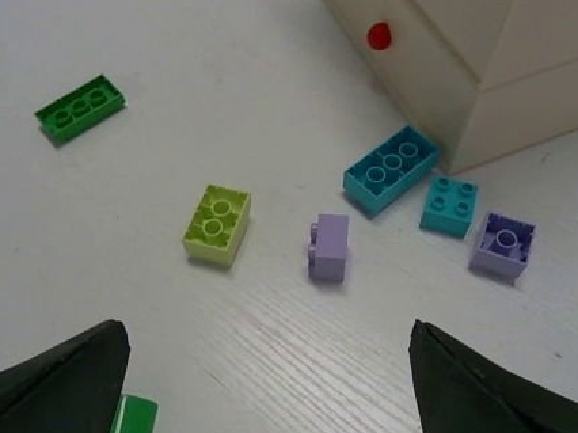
Prompt: Which way across the photo must the green brick seen at column 219, row 223 be dragged so that it reaches the lilac brick seen at column 327, row 250? Choose right or left.
(A) right
(B) left
Response: A

Prompt: Is the green brick seen at column 219, row 223 wider than 5 centimeters in width?
(A) No
(B) Yes
Response: A

Prompt: In the photo, is the green brick seen at column 219, row 223 further right or further left than the red knob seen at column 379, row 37?
(A) left
(B) right
Response: A

Prompt: If the gripper fingers can only open to 3.3 centimeters, is the lilac brick seen at column 327, row 250 too wide to fit between them?
(A) No
(B) Yes
Response: A

Prompt: Vertically in the frame, which direction is the red knob from the green brick seen at column 219, row 223: down or up?
(A) up
(B) down
Response: A

